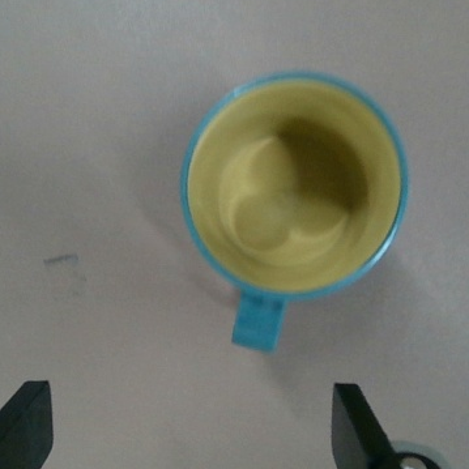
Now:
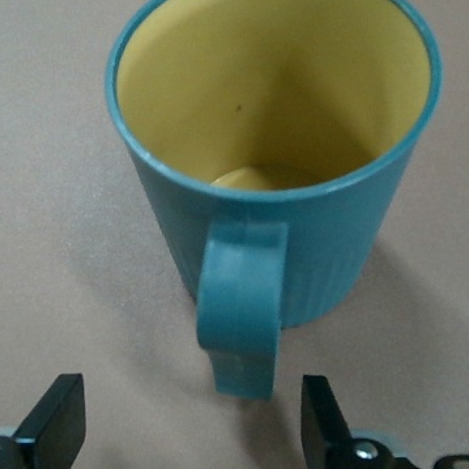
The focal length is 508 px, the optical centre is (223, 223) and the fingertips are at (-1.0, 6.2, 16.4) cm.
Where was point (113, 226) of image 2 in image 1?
[170, 170]
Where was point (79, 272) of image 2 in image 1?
[146, 209]
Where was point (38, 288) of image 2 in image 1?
[118, 220]
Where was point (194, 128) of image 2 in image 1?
[234, 135]
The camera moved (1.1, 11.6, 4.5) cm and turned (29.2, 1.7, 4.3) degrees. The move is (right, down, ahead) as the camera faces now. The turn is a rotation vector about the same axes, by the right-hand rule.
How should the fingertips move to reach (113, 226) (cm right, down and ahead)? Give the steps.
In image 1: (170, 170)
Lens distortion: small
With the camera's turn undone = (170, 170) rotated by (-29.2, -1.7, -4.3) degrees = (156, 447)
Parallax in y = 447 − 226 = 221 px
Pixels from centre = 447 − 223 = 224 px
Depth = (focal length × move down − pixels from centre × move ahead) / parallax = (508 × 11.6 − 224 × 4.5) / 221 = (5892.8 − 1008) / 221 = 4884.8 / 221 = 22.1 cm
Right of the camera = (x − centre x) × depth / focal length = (113 − 223) × 22.1 / 508 = -4.8 cm
Down from the camera = (y − centre y) × depth / focal length = (226 − 223) × 22.1 / 508 = 0.1 cm
Offset = (right, down, depth) − fingertips = (-4.8, 0.1, 22.1) − (-1.0, 6.2, 16.4) = (-3.8, -6.1, 5.7) cm
If I closed now, would that point be between the fingertips? no
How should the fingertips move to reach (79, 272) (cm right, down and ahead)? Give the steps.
In image 1: (146, 209)
Lens distortion: small
With the camera's turn undone = (146, 209) rotated by (-29.2, -1.7, -4.3) degrees = (129, 497)
Parallax in y = 497 − 272 = 225 px
Pixels from centre = 497 − 223 = 274 px
Depth = (focal length × move down − pixels from centre × move ahead) / parallax = (508 × 11.6 − 274 × 4.5) / 225 = (5892.8 − 1233) / 225 = 4659.8 / 225 = 20.7 cm
Right of the camera = (x − centre x) × depth / focal length = (79 − 223) × 20.7 / 508 = -5.9 cm
Down from the camera = (y − centre y) × depth / focal length = (272 − 223) × 20.7 / 508 = 2.0 cm
Offset = (right, down, depth) − fingertips = (-5.9, 2.0, 20.7) − (-1.0, 6.2, 16.4) = (-4.9, -4.2, 4.3) cm
If I closed now, would that point be between the fingertips? no
